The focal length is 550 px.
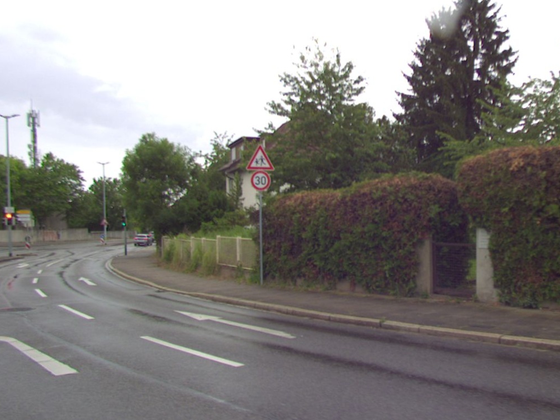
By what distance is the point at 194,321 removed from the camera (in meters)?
11.2

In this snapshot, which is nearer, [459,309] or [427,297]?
[459,309]

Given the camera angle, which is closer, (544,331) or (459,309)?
(544,331)

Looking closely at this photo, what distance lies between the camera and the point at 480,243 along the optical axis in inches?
414

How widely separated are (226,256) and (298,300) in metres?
7.84

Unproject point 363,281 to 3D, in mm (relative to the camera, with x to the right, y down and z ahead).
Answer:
(2023, 1671, 13186)

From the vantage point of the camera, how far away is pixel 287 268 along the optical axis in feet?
52.6

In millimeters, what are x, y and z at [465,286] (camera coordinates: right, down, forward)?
(4258, 1696, 12228)

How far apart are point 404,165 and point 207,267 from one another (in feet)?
28.5

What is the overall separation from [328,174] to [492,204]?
34.6 feet

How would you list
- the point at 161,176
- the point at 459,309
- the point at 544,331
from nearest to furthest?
the point at 544,331 → the point at 459,309 → the point at 161,176

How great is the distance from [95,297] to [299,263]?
6.29 m

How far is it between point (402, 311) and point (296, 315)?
2.28 metres

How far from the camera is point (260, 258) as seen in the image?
683 inches

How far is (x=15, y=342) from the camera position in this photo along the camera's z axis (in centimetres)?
942

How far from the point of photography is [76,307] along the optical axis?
14128 mm

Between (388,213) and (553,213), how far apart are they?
3520mm

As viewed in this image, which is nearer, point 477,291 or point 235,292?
point 477,291

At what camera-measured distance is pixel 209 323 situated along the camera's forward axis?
35.4ft

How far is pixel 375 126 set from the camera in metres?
18.6

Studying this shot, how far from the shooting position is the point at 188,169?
137 ft

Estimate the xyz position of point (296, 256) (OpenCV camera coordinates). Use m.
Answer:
(0.50, 1.30, 15.82)

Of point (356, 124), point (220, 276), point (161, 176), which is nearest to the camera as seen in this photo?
point (356, 124)
